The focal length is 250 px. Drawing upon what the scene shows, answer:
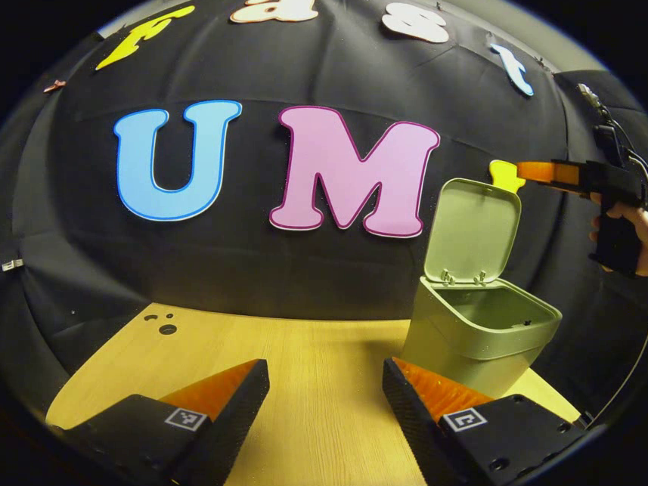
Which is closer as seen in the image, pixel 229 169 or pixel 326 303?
pixel 229 169

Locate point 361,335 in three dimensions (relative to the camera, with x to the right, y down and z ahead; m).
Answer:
(0.102, 0.277, 0.594)

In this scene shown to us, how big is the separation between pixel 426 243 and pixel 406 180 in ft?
0.587

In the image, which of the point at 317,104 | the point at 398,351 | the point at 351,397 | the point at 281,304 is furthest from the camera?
the point at 281,304

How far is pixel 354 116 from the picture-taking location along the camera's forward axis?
1.472 ft

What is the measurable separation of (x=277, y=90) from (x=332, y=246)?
0.421 m

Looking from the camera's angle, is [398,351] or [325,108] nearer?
[325,108]

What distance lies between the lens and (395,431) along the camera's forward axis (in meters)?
0.287

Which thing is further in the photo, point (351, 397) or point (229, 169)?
point (229, 169)

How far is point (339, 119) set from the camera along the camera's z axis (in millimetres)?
448

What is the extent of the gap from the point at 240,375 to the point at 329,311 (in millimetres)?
521

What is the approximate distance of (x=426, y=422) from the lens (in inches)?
2.60

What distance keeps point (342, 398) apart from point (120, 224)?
692mm

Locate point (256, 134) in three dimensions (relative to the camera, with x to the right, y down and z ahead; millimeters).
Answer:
(-138, -256, 443)

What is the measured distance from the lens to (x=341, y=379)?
42.9 cm

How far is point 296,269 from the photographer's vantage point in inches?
22.01

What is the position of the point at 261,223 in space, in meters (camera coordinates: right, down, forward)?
(-0.133, -0.049, 0.507)

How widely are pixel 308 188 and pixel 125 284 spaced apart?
0.621 m

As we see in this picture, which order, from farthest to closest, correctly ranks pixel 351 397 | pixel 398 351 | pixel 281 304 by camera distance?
pixel 281 304 > pixel 398 351 > pixel 351 397

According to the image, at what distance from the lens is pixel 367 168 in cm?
48.4

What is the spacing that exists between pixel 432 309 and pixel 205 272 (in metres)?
0.512

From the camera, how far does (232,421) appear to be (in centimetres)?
7.2

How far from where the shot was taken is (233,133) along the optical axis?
43.6 centimetres
